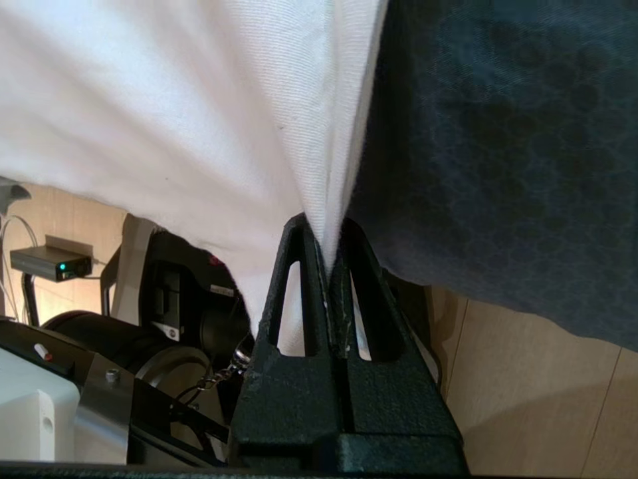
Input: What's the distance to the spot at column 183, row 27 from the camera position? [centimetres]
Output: 14.0 centimeters
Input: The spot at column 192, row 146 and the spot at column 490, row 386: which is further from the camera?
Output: The spot at column 490, row 386
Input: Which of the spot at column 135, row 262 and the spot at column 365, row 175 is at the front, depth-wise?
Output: The spot at column 365, row 175
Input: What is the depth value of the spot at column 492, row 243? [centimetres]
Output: 14.0 centimeters
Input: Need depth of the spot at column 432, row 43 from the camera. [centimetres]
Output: 12.0 centimeters
